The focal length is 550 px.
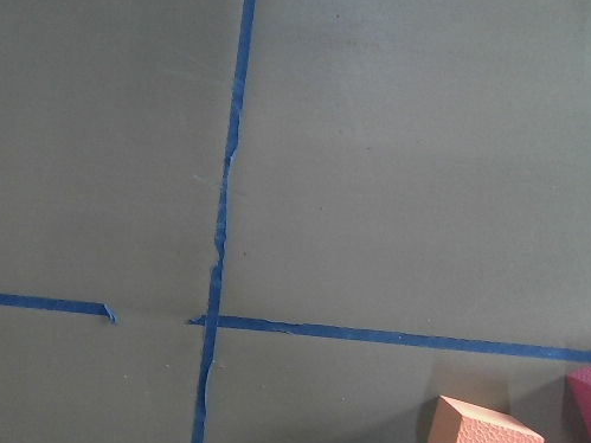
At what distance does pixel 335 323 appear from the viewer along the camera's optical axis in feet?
1.464

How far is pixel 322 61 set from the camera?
464 millimetres

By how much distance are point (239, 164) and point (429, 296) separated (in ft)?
0.625

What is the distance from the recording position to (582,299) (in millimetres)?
449

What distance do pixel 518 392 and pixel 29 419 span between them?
1.308ft

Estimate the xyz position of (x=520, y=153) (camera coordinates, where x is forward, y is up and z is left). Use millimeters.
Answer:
(459, 56, -186)

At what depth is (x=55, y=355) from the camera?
443 mm

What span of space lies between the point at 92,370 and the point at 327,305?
0.199 m

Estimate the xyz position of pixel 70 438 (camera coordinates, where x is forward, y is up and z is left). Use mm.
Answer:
(437, -177, 183)

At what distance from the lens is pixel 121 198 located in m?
0.454

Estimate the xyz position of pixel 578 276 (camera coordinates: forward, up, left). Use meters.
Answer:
(0.450, -0.045, -0.231)

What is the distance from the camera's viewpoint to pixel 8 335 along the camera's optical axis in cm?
44.4

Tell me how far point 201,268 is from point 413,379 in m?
0.195

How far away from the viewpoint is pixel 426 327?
44.6 centimetres

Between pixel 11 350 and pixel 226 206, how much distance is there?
0.213 meters

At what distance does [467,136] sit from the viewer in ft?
1.508

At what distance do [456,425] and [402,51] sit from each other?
29.9 centimetres

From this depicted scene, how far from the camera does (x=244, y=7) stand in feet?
1.534
